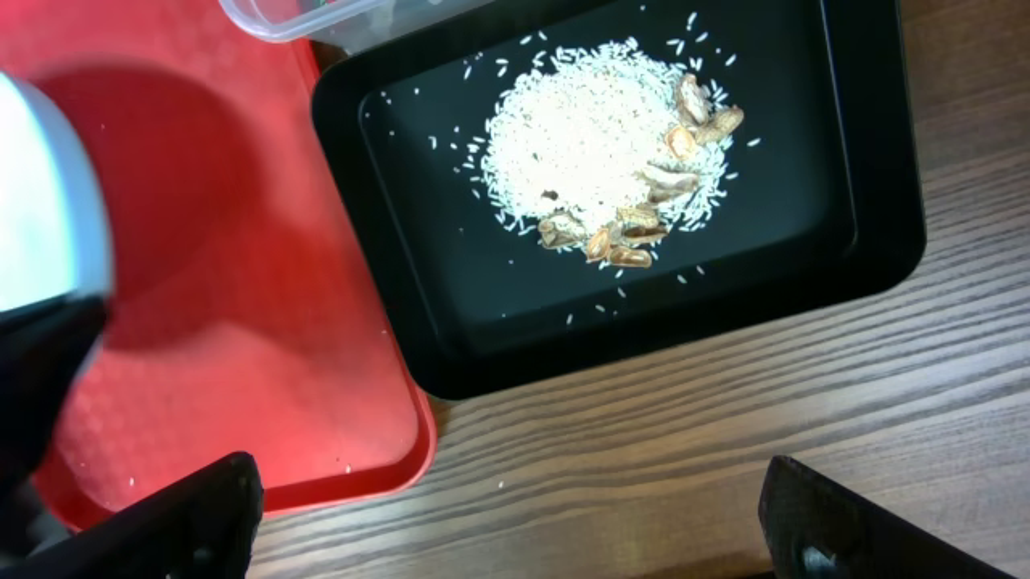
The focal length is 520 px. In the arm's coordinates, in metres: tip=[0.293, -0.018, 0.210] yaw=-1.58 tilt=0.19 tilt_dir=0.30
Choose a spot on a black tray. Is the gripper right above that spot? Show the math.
Black tray: at (810, 242)
Going straight down, the gripper lands at: (534, 257)
Gap right in the picture ≈ 0.154 m
Gap up in the picture ≈ 0.011 m
Picture right, in the arm's axes = (cos(yaw), sin(yaw)) = (cos(-1.58), sin(-1.58)) = (-0.009, -1.000)
Picture up, in the arm's axes = (-sin(yaw), cos(yaw)) = (1.000, -0.009)
Move = gap right * picture right + gap up * picture up = 0.154 * (-0.009, -1.000) + 0.011 * (1.000, -0.009) = (0.010, -0.154) m
Target = tip + move = (0.293, -0.018) + (0.010, -0.154) = (0.303, -0.172) m
Length of the move = sqrt(0.010^2 + (-0.154)^2) = 0.154 m
Lined up (within 0.02 m)? 0.154 >= 0.02, so no
